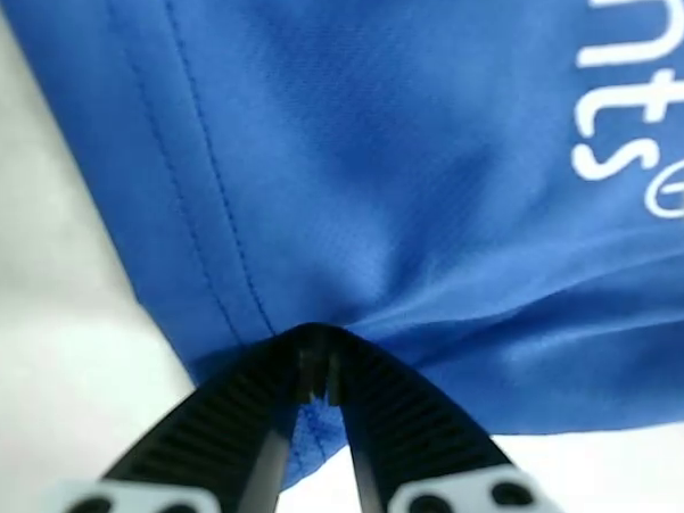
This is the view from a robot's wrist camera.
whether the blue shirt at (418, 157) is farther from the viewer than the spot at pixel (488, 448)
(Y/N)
Y
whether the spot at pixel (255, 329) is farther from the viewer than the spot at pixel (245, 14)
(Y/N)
Y
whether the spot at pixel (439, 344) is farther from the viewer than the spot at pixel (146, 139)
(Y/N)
Y
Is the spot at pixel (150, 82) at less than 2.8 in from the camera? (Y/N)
N
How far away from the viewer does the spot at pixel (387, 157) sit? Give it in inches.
Approximately 4.3 in.
